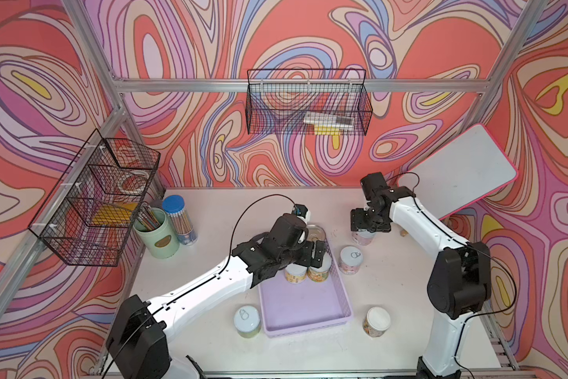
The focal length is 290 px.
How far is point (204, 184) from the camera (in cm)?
124.9
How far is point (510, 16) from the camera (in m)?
0.786
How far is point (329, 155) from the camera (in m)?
1.153
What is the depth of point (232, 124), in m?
1.041
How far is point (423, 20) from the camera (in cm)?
79.3
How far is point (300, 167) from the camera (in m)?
1.191
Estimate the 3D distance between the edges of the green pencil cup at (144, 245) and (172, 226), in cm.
11.1
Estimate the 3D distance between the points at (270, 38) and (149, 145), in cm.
58.8
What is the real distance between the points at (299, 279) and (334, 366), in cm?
26.5
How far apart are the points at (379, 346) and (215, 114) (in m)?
0.914
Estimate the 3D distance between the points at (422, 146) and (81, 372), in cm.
133.5
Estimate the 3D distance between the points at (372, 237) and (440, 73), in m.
0.559
